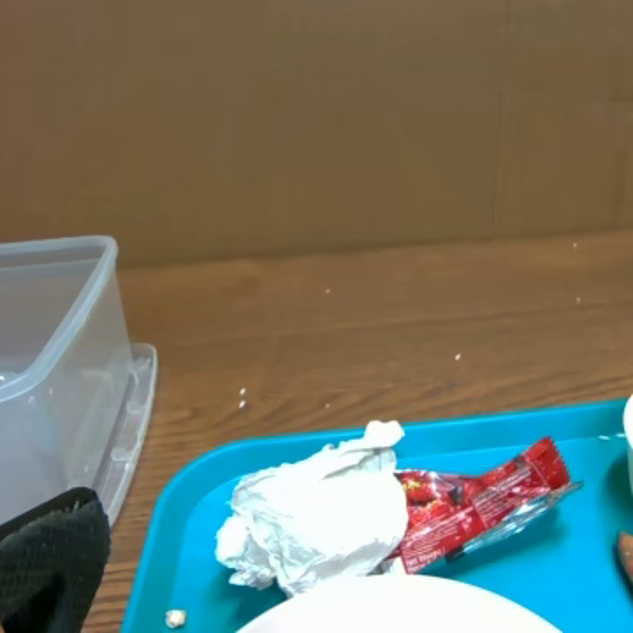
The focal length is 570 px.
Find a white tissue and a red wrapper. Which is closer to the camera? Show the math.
White tissue: pixel (315, 526), depth ≈ 25.2 cm
Red wrapper: pixel (468, 510), depth ≈ 28.0 cm
Depths: 25.2 < 28.0
Closer to the camera: white tissue
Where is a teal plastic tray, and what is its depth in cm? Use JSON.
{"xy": [549, 568], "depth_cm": 27.1}
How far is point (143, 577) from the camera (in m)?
0.260
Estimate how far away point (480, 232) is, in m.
0.628
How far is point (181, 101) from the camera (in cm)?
52.8
